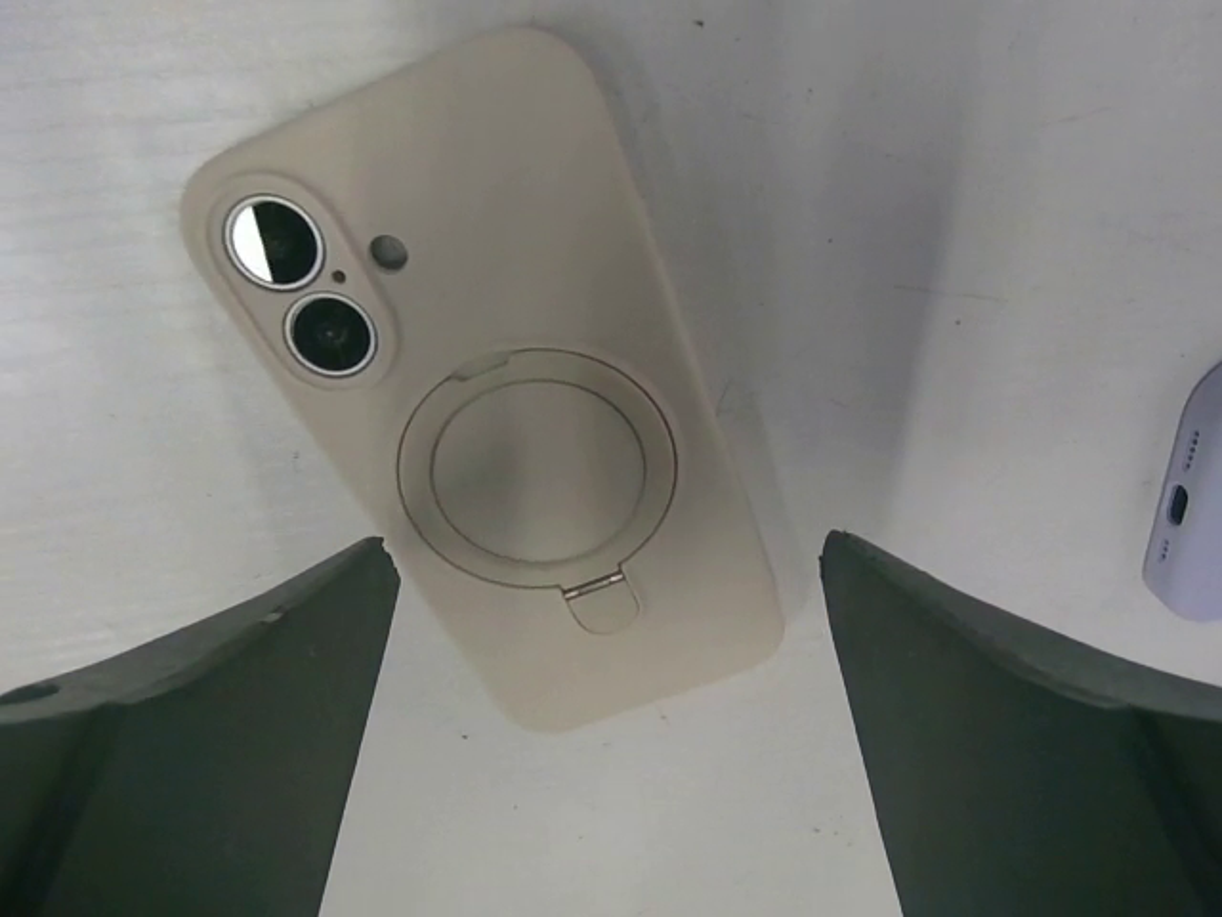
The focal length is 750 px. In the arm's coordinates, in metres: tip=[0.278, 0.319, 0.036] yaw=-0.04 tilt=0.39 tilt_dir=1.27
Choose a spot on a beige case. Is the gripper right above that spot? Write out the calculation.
Beige case: at (527, 444)
Where the gripper would land: (599, 512)
Error right in the image ≈ -0.015 m
Error up in the image ≈ 0.017 m
Image right, in the arm's axes = (cos(yaw), sin(yaw)) = (cos(-0.04), sin(-0.04)) = (0.999, -0.040)
Image up, in the arm's axes = (-sin(yaw), cos(yaw)) = (0.040, 0.999)
Move = error right * image right + error up * image up = -0.015 * (0.999, -0.040) + 0.017 * (0.040, 0.999) = (-0.014, 0.018) m
Target = tip + move = (0.278, 0.319) + (-0.014, 0.018) = (0.264, 0.337) m
Distance to move = sqrt((-0.014)^2 + 0.018^2) = 0.023 m
Lined up (within 0.02 m)? 0.023 >= 0.02, so no
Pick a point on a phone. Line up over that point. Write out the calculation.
Phone: at (1186, 543)
Where the gripper would land: (599, 512)
Error right in the image ≈ 0.148 m
Error up in the image ≈ -0.019 m
Image right, in the arm's axes = (cos(yaw), sin(yaw)) = (cos(-0.04), sin(-0.04)) = (0.999, -0.040)
Image up, in the arm's axes = (-sin(yaw), cos(yaw)) = (0.040, 0.999)
Move = error right * image right + error up * image up = 0.148 * (0.999, -0.040) + (-0.019) * (0.040, 0.999) = (0.147, -0.025) m
Target = tip + move = (0.278, 0.319) + (0.147, -0.025) = (0.425, 0.294) m
Distance to move = sqrt(0.147^2 + (-0.025)^2) = 0.149 m
Lined up already (within 0.02 m)? 0.149 >= 0.02, so no
